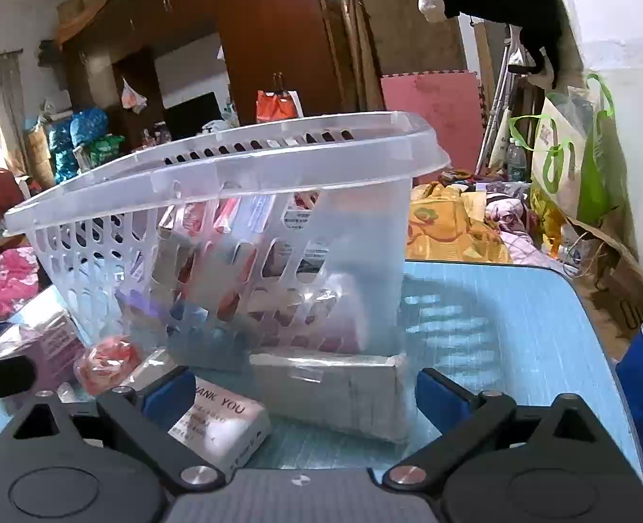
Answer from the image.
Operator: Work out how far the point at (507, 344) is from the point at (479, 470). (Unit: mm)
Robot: 165 mm
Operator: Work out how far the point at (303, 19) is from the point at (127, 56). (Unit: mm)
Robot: 1648 mm
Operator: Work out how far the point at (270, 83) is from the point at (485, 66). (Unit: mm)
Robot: 1559 mm
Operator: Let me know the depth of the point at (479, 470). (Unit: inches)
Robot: 2.0 in
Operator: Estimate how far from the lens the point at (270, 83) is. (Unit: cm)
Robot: 221.5 cm
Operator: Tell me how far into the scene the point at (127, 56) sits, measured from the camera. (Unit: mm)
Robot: 2403 mm
